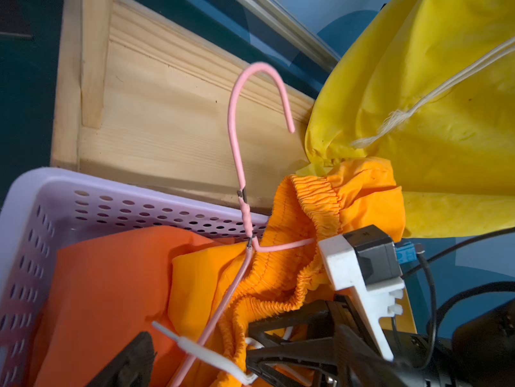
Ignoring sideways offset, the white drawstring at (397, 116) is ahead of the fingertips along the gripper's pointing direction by 26.2 centimeters.
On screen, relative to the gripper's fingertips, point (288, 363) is lower.
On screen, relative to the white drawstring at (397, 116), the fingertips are lower.
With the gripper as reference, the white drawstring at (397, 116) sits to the right.
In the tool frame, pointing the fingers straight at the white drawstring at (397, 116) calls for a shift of 21.7 centimeters right and 6.1 centimeters up.
